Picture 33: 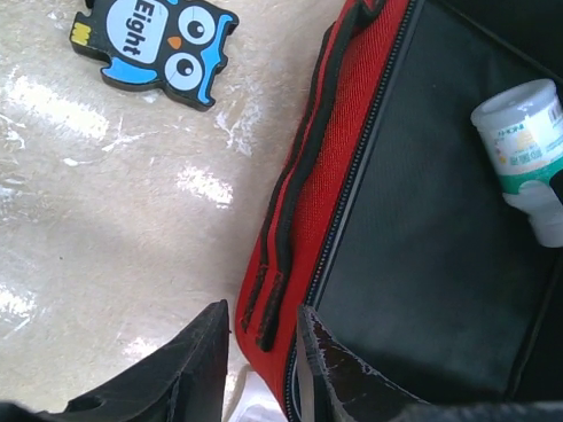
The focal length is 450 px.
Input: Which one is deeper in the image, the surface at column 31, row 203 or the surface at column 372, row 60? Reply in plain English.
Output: I think the surface at column 31, row 203.
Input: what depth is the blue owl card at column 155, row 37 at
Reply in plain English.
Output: Estimated at 212 mm.
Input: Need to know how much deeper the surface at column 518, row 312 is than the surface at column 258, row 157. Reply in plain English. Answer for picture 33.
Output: The surface at column 518, row 312 is farther by 59 mm.
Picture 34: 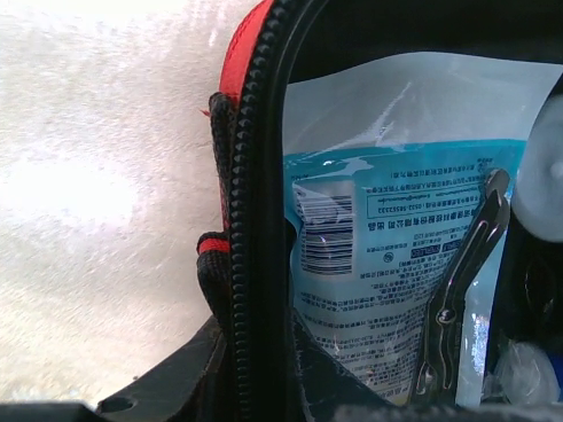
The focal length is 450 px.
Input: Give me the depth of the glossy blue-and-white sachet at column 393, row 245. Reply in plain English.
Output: Somewhere near 143 mm.
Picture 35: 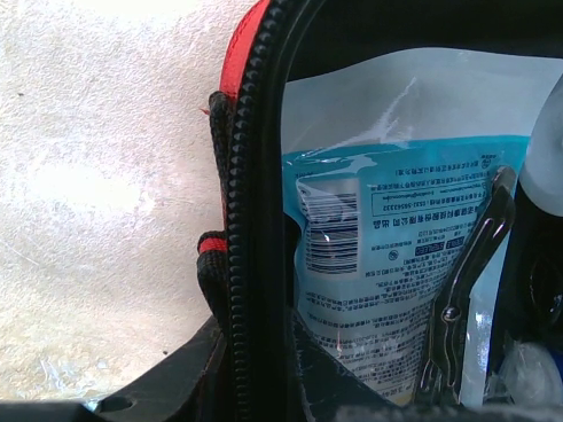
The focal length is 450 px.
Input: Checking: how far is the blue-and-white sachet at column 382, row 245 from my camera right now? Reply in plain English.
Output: Depth: 142 mm.
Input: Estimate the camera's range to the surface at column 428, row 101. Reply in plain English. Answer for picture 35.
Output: It's roughly 134 mm from the lens.
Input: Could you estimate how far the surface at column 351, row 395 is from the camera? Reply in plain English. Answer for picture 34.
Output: It's about 75 mm away.
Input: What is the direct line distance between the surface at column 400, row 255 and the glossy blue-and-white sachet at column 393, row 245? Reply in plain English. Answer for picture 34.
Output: Straight line: 4 mm.
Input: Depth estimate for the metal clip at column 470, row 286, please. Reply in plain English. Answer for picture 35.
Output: Estimated at 155 mm.
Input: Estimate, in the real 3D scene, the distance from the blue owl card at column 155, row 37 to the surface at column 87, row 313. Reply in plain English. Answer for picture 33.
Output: Approximately 140 mm.
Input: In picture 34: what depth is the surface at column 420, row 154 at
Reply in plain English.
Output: About 138 mm from the camera.
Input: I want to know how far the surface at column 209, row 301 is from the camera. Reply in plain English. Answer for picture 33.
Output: 245 mm from the camera.
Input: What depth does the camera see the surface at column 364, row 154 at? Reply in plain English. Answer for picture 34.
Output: It's 134 mm away.
